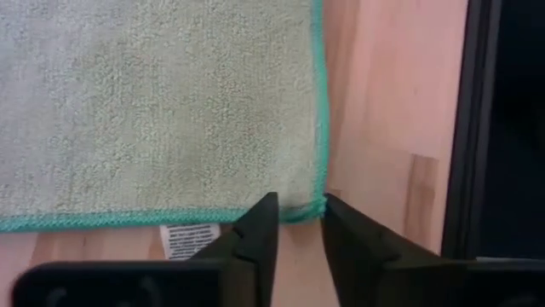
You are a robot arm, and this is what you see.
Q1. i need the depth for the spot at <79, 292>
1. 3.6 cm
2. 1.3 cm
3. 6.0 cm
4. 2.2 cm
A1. 1

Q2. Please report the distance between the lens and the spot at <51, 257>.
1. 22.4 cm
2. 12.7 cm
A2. 2

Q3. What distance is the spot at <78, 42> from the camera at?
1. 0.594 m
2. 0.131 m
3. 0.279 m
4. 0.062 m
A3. 2

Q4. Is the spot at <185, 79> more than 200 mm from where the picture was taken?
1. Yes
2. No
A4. 2

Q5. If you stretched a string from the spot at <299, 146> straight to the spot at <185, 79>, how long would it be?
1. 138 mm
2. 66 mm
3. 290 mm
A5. 2

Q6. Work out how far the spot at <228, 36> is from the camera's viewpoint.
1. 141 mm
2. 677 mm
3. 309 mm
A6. 1

